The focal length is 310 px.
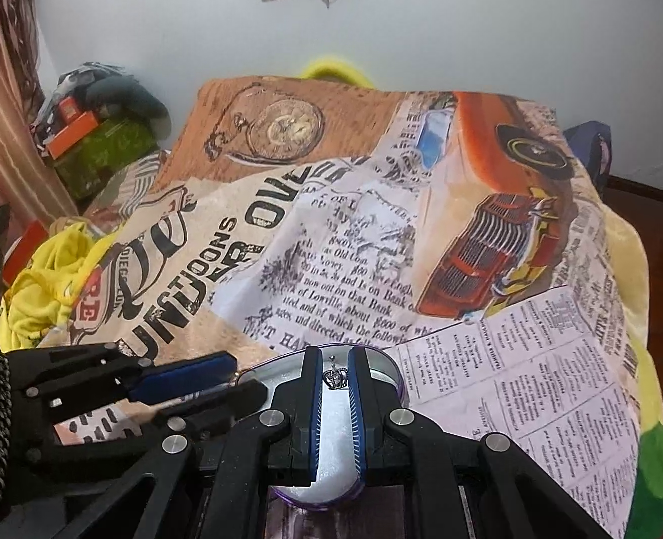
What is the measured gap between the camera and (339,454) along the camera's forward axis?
142mm

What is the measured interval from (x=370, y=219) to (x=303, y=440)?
8.79 inches

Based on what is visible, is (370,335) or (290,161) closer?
(370,335)

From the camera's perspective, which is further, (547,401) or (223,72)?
(223,72)

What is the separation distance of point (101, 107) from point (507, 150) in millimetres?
1620

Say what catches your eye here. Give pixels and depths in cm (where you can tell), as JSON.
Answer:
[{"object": "beaded bracelet", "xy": [0, 451]}, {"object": "small silver crown-shaped charm", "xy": [334, 378]}, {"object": "tin", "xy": [385, 366], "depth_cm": 17.1}]

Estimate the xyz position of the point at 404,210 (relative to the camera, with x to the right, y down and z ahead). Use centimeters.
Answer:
(6.6, -5.3, 27.3)

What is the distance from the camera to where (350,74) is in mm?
1094

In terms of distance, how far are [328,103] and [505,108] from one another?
344mm

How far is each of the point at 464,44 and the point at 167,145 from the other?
5.215 ft

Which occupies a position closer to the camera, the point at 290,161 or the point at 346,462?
the point at 346,462

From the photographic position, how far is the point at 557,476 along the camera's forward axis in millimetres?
114

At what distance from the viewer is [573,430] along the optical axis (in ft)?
0.430

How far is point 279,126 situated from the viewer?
18.93 inches

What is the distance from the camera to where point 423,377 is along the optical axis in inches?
7.44

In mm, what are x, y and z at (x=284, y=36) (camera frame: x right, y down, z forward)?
(-190, -970, 1015)

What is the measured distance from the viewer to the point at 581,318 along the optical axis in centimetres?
18.5

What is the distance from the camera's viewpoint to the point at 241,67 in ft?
3.759
